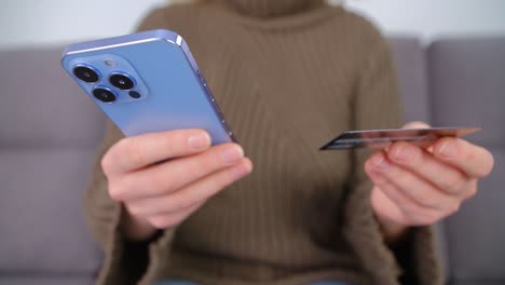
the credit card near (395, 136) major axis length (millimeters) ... 94
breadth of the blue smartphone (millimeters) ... 59
